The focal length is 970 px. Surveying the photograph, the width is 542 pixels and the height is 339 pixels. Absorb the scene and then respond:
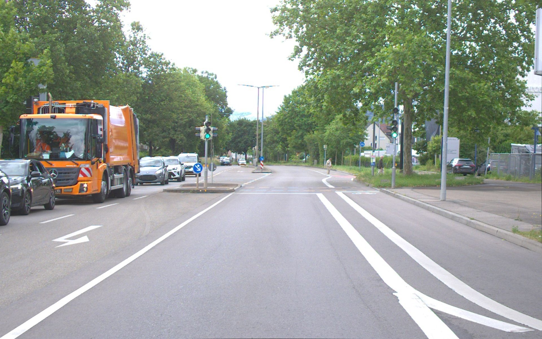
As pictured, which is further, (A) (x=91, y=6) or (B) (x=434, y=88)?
(A) (x=91, y=6)

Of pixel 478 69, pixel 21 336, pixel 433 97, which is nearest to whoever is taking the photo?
pixel 21 336

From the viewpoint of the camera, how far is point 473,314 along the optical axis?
9075mm

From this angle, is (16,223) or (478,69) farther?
(478,69)

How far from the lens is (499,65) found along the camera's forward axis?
165ft

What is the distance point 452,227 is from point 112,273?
985 cm

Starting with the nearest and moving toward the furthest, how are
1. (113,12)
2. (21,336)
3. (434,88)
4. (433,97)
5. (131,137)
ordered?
(21,336) → (131,137) → (433,97) → (434,88) → (113,12)

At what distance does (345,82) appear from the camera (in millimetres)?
47763

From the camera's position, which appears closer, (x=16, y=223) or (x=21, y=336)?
(x=21, y=336)

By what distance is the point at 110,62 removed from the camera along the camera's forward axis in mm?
67652

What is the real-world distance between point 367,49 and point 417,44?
5.85m

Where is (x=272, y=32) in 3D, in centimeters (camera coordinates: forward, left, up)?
(5136, -18, 702)

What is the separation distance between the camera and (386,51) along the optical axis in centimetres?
4616

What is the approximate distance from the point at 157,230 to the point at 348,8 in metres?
34.5

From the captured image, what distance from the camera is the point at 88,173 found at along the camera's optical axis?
29.5 metres

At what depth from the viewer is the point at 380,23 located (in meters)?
49.4

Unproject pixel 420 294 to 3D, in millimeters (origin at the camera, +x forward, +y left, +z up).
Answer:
(10451, -1636, -1381)

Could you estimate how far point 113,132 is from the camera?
31.8 metres

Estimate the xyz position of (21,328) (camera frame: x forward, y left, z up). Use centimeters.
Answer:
(815, 209, -136)

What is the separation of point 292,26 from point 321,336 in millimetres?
44735

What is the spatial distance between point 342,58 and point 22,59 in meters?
20.2

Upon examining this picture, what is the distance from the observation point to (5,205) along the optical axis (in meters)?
20.5

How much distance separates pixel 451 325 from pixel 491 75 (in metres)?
42.8
